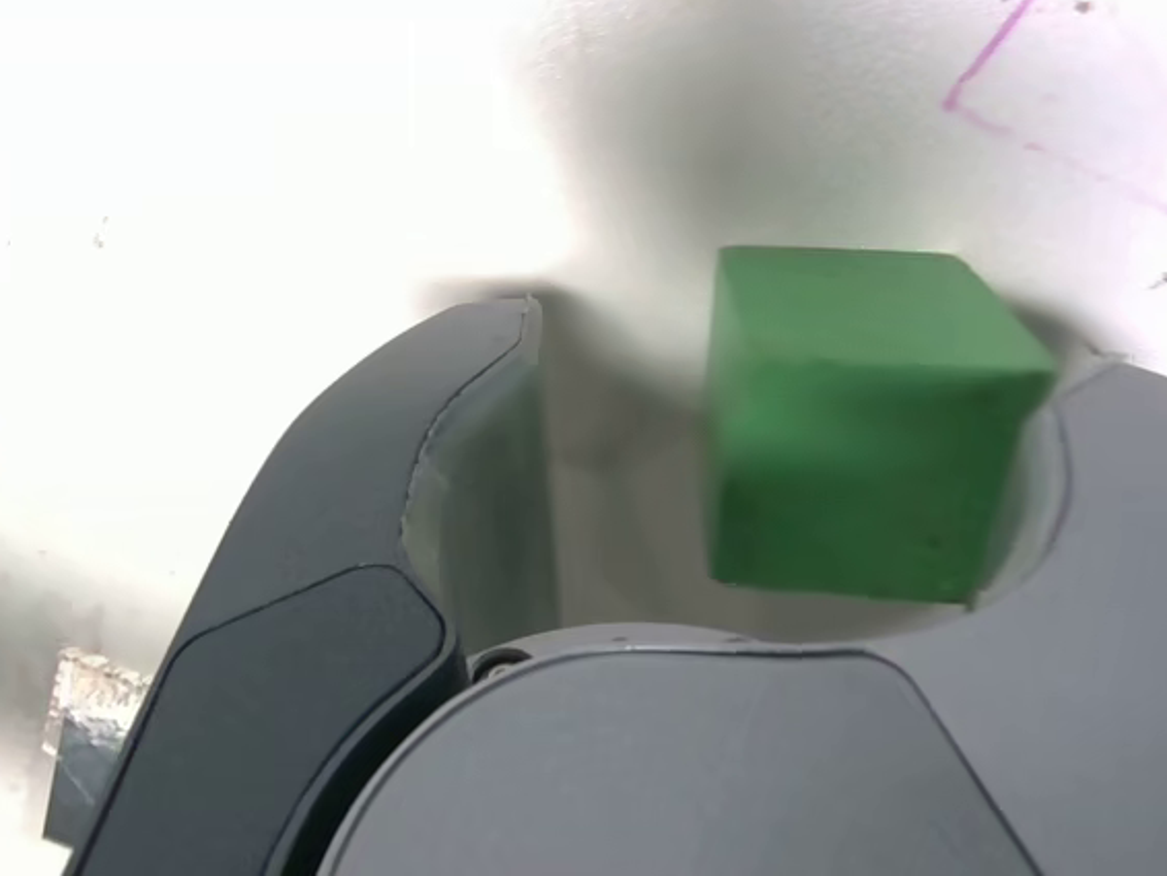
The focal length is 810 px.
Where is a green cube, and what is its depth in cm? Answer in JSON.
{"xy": [881, 433], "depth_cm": 10.5}
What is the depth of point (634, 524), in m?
0.171
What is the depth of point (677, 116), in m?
0.129
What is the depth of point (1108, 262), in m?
0.129
